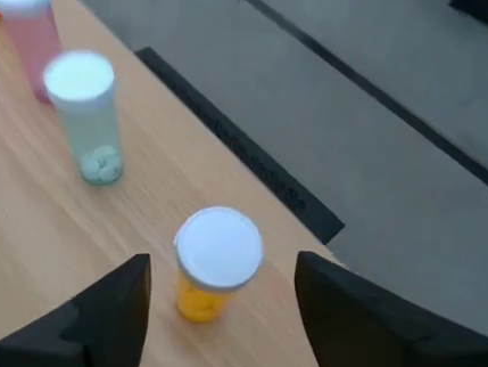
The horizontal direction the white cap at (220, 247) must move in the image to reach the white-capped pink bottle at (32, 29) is left.
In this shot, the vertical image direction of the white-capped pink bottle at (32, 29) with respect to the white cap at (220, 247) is up.
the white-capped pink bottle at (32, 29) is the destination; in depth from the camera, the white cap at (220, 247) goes farther
